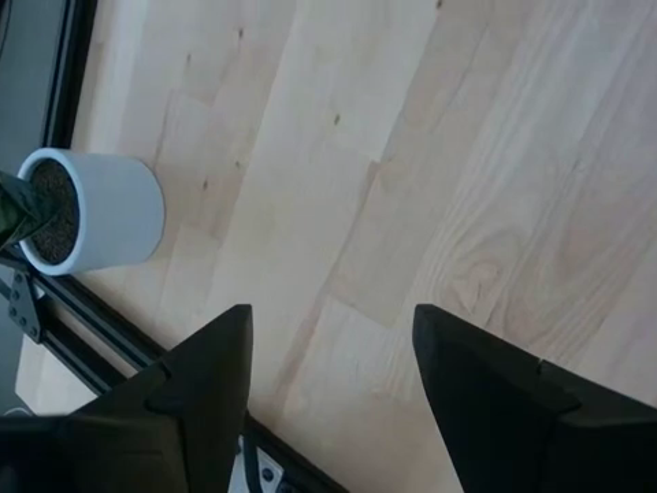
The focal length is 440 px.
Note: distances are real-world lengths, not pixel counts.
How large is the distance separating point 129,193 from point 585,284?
1.005 feet

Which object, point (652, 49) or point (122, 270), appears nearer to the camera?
point (652, 49)

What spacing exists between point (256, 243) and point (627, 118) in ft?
0.75

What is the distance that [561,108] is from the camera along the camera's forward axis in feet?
0.75

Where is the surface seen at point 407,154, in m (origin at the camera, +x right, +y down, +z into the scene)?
(0.046, -0.055, 0.267)

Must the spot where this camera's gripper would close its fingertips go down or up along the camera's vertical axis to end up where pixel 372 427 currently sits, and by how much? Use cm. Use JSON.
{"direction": "down", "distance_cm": 9.9}

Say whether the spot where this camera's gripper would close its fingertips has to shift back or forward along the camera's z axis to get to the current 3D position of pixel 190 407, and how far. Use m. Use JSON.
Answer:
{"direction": "back", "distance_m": 0.048}

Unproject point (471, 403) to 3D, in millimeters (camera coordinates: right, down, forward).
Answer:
(25, 28, 80)

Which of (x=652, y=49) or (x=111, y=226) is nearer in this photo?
(x=652, y=49)

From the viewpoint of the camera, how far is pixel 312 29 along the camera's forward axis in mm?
287

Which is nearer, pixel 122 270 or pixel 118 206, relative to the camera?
pixel 118 206

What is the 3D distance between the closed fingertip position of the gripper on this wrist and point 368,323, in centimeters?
18.2

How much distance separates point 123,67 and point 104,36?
3.9cm

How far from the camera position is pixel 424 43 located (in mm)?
257

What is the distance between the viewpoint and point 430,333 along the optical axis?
95 millimetres

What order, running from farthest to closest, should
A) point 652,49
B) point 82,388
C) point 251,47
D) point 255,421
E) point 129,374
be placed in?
point 82,388 → point 129,374 → point 255,421 → point 251,47 → point 652,49

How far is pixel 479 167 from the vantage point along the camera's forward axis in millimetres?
250

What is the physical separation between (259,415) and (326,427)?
5.8 centimetres

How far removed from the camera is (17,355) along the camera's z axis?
2177mm

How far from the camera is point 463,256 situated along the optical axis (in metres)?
0.26

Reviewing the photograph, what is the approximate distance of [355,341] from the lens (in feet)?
0.96

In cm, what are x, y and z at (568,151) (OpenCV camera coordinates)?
(12.0, -4.8, 23.0)

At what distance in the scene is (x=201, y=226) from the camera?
34.5cm

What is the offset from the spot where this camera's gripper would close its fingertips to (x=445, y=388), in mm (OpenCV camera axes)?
(21, 8, -21)

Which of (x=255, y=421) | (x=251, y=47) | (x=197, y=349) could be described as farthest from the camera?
(x=255, y=421)

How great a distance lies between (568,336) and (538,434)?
0.20 meters

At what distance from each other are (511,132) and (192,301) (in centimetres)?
26.1
